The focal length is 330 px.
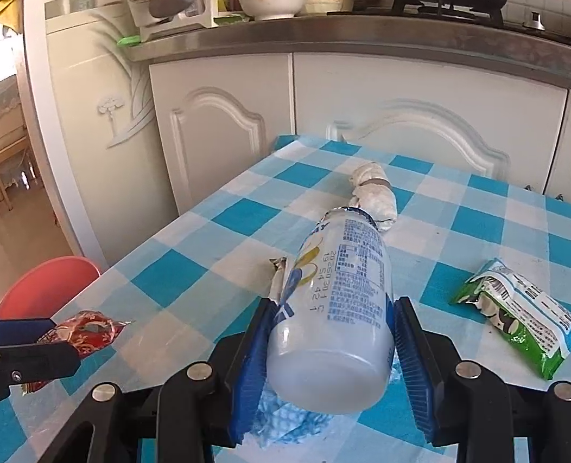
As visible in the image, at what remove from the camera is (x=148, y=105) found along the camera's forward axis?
31.49 inches

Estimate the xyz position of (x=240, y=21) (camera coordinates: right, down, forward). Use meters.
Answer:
(-0.092, -0.362, 0.499)

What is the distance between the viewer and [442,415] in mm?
63

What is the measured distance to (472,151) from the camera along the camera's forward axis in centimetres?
40.6

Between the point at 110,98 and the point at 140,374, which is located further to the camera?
the point at 110,98

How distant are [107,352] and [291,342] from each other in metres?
0.203

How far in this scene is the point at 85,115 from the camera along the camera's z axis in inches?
26.24

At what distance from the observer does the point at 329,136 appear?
52.4 cm

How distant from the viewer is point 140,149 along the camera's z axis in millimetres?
832

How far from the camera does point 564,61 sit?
0.816 feet

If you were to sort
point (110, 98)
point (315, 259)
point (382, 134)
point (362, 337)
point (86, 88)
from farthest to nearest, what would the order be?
point (110, 98), point (86, 88), point (382, 134), point (315, 259), point (362, 337)

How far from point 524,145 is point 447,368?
42.2cm

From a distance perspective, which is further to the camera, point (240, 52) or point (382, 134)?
point (240, 52)

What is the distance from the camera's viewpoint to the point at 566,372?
16.2 cm

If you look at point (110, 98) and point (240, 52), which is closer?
point (240, 52)

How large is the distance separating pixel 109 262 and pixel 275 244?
0.716 meters

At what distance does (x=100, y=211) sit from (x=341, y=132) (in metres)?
0.646

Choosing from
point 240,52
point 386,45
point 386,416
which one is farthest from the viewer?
point 240,52

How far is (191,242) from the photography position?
0.328 metres

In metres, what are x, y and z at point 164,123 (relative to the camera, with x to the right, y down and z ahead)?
(-0.298, -0.253, 0.742)

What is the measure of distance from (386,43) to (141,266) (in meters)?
0.390

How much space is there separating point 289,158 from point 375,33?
215mm

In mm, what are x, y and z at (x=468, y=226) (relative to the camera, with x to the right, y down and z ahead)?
(191, -5, 315)
